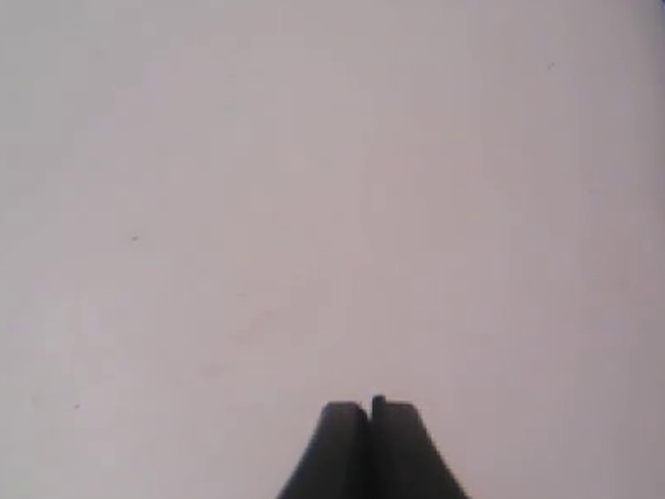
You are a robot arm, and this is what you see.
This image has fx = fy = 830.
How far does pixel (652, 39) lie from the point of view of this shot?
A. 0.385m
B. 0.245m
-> A
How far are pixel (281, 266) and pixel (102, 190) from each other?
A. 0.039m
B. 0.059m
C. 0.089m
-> C
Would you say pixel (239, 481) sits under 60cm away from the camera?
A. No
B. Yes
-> B
